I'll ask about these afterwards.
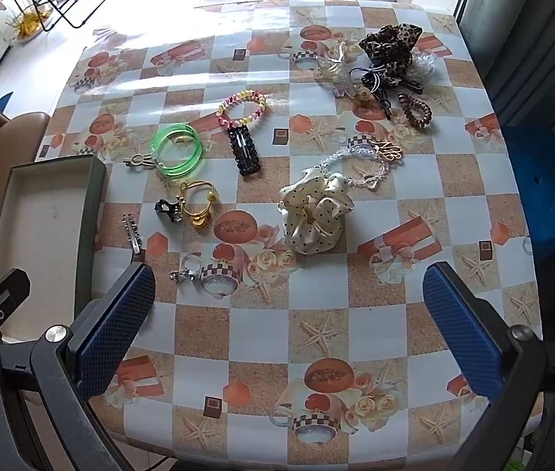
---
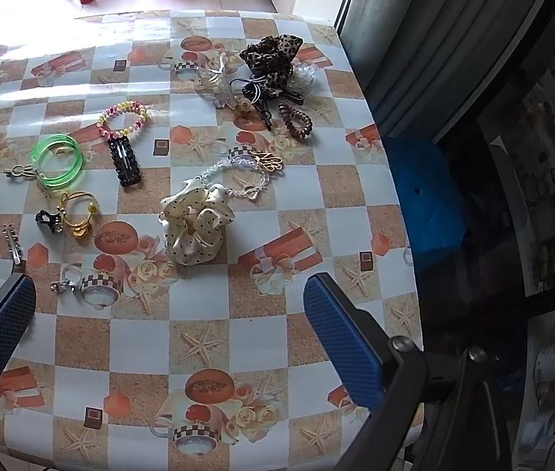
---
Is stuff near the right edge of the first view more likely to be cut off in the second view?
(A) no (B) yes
(A)
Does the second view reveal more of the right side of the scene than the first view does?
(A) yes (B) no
(A)
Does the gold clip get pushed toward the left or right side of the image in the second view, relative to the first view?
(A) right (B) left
(B)
